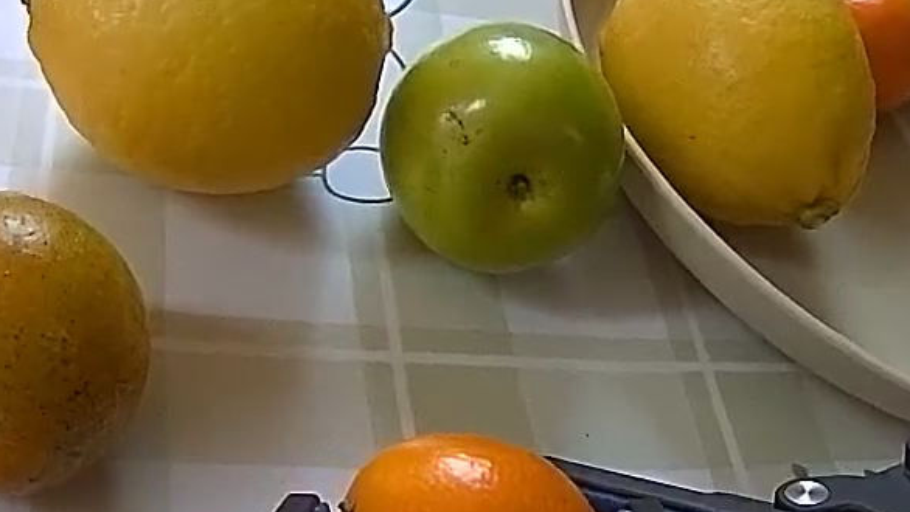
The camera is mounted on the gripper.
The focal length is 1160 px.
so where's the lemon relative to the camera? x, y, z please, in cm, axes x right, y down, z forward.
(-4.0, -3.3, 17.8)
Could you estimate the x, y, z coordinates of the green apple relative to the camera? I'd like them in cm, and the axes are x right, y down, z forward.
(0.6, -1.8, 19.6)
